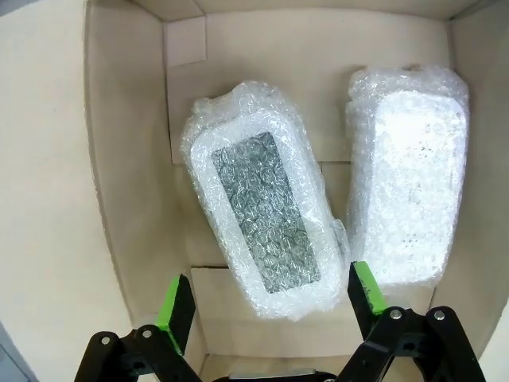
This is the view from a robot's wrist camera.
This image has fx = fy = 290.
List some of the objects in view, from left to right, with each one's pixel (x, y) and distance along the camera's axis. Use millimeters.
bubble-wrapped package: [258, 181], 176 mm
bubble-wrapped package: [408, 129], 158 mm

